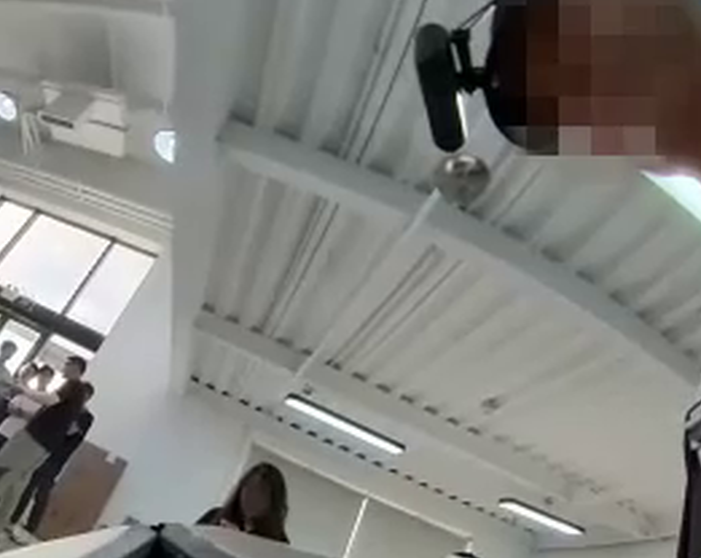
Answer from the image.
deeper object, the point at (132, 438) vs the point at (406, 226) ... The point at (132, 438).
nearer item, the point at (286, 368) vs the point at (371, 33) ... The point at (371, 33).
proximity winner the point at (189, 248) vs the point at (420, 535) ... The point at (189, 248).
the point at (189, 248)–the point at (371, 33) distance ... 1.66 m.
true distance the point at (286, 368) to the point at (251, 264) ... 1.09 m.
